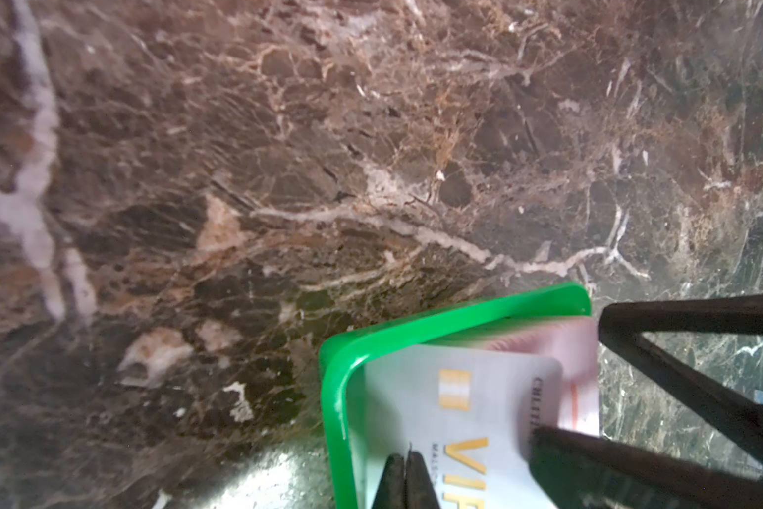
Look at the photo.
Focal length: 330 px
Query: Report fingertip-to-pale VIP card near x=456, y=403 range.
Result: ~2.4 centimetres
